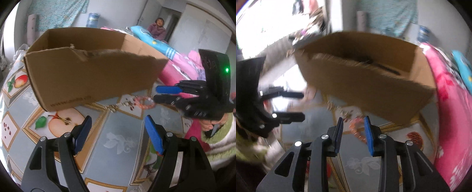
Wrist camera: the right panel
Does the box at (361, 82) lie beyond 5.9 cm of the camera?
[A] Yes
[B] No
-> A
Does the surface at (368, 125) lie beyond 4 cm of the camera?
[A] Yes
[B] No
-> A
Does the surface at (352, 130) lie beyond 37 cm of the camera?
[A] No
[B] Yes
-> A
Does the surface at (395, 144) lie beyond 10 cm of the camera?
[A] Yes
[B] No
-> B
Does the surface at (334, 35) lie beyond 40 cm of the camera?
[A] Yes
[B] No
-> B
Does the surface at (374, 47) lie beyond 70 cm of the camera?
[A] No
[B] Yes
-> A
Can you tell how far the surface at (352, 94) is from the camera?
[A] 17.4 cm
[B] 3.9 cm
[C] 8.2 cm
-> A
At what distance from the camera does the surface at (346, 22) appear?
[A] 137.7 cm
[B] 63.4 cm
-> A
